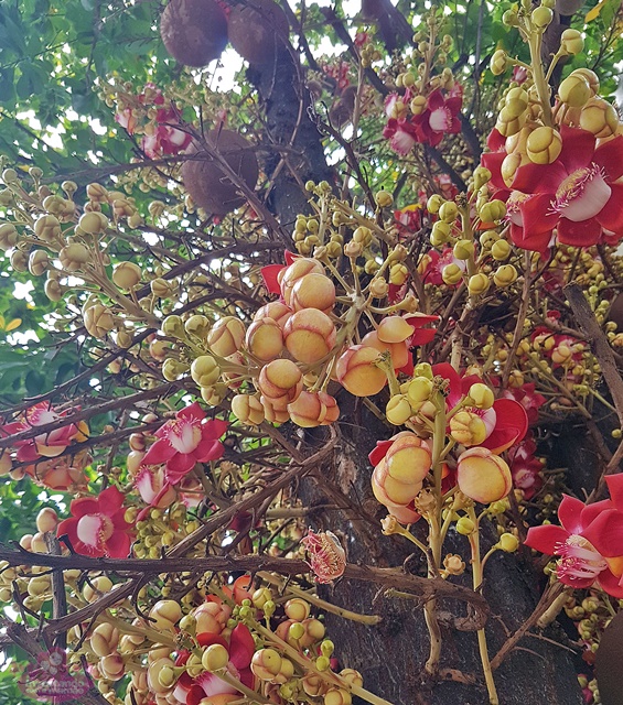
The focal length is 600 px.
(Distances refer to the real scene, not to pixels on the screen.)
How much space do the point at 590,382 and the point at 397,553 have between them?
24.5 inches

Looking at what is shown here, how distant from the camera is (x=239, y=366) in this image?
604mm

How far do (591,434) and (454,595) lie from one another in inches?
26.6

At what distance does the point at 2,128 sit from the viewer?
5.96 feet

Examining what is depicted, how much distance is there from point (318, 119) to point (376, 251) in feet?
2.25

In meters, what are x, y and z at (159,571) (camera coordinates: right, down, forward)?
(-0.16, 0.22, 0.61)

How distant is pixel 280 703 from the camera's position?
75 centimetres

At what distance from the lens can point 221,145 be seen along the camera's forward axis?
1.56 m

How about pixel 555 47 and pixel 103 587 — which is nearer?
pixel 103 587

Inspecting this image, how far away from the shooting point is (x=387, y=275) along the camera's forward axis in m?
1.07

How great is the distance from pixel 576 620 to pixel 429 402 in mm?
874

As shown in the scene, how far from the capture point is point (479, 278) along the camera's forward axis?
2.35 feet

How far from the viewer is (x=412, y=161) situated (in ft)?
5.80

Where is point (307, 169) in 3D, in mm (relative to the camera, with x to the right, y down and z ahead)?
(-12, -506, 1642)

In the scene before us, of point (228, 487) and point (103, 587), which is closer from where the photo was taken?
point (103, 587)

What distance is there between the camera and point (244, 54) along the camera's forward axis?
186 centimetres

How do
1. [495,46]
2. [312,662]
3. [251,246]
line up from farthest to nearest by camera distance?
[495,46], [251,246], [312,662]

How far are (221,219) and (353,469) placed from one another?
2.85 feet

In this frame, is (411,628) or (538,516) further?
(538,516)

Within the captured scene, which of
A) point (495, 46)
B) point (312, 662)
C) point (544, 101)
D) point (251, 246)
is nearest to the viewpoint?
point (544, 101)

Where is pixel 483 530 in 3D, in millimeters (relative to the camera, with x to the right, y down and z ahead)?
(310, 321, 1073)

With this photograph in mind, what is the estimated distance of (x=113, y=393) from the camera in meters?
1.62

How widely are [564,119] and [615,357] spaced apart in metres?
0.70
